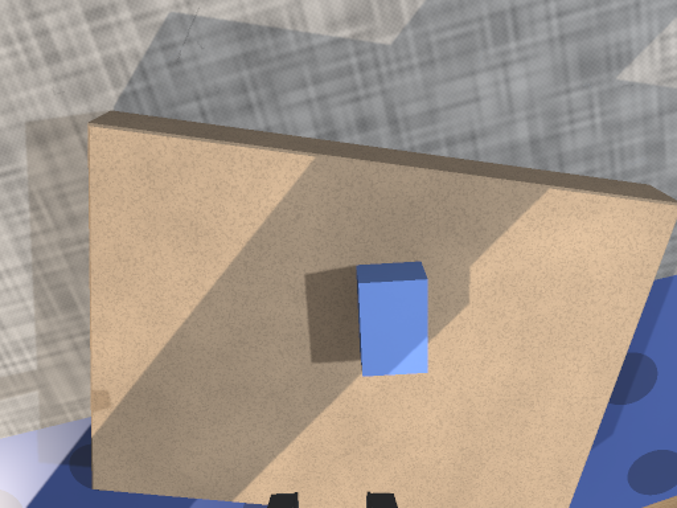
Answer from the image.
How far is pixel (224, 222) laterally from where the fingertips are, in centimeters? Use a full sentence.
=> With respect to the gripper tips, the lateral displacement of pixel (224, 222) is 3.4 centimeters left.
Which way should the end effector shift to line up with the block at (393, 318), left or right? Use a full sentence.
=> The lateral correction needed for the block at (393, 318) is to the right.
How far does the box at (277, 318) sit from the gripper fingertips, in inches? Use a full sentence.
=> The distance from the fingertips to the box at (277, 318) is 3.0 inches.
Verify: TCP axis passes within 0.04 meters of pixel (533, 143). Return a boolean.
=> False
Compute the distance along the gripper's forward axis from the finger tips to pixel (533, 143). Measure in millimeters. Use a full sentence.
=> Measured along the approach axis, the fingertips are short of pixel (533, 143) by 98 millimeters.
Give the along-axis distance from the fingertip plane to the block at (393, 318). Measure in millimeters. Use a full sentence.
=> The fingertips would come level with the block at (393, 318) after a forward move of 58 millimeters.
